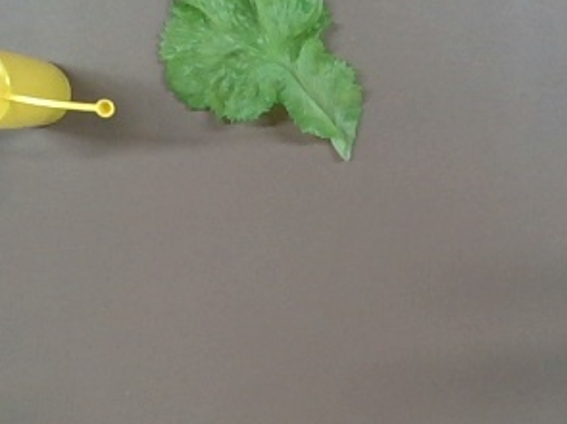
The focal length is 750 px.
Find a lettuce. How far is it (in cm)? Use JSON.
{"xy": [241, 50], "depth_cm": 53.4}
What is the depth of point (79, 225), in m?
0.568
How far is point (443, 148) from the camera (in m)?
0.568
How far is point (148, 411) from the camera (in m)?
0.601
